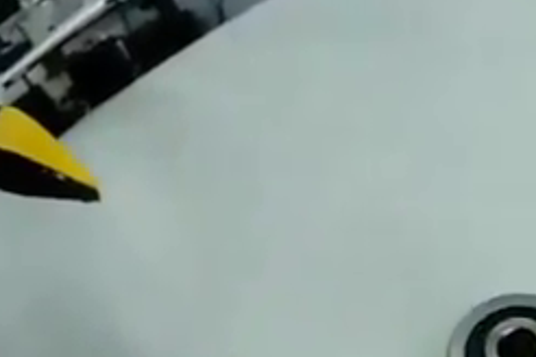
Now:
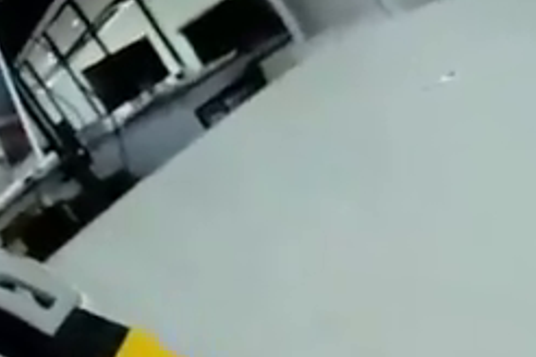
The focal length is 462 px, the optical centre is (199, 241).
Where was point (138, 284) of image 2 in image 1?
[268, 123]
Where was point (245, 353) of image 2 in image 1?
[448, 228]
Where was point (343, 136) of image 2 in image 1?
[496, 11]
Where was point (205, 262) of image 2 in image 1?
[360, 110]
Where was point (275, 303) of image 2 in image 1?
[473, 175]
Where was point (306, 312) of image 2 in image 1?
[515, 194]
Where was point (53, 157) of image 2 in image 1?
out of view
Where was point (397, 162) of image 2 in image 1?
out of view
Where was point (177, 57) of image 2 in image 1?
out of view
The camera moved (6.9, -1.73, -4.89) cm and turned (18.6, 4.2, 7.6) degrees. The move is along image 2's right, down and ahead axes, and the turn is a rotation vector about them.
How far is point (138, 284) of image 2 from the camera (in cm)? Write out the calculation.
In image 1: (268, 123)
Lens distortion: small
Corrected for the turn = (268, 123) rotated by (-18.6, -4.2, -7.6) degrees = (226, 270)
Parallax in x = 226 - 138 = 88 px
Pixels from centre = 226 - 199 = 27 px
Depth = (focal length * move right - pixels from centre * move ahead) / parallax = (462 * 6.9 - 27 * (-4.89)) / 88 = (3187.8 - (-132.03)) / 88 = 3319.83 / 88 = 37.7 cm
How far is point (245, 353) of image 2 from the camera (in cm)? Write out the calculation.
In image 1: (448, 228)
Lens distortion: too large to triangulate
Depth by eye ~ 21.9 cm
